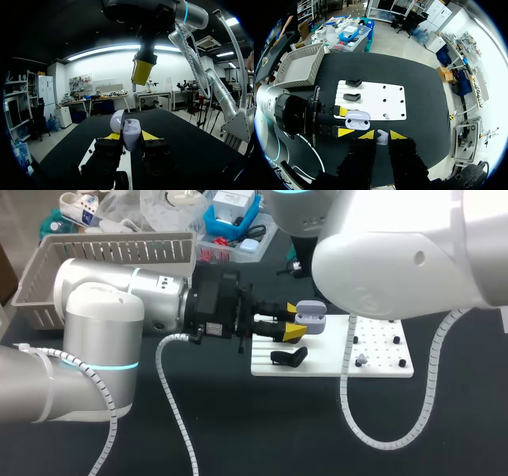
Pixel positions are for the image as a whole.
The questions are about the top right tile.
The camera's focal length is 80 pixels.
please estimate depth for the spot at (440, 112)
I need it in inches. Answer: 17.1 in.
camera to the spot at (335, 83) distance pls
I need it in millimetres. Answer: 323 mm.
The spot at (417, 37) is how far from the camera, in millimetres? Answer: 2054 mm.
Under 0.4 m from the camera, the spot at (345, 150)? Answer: Yes.
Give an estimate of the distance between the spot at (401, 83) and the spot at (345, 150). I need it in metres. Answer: 0.397 m.
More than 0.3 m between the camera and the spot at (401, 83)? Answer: Yes.
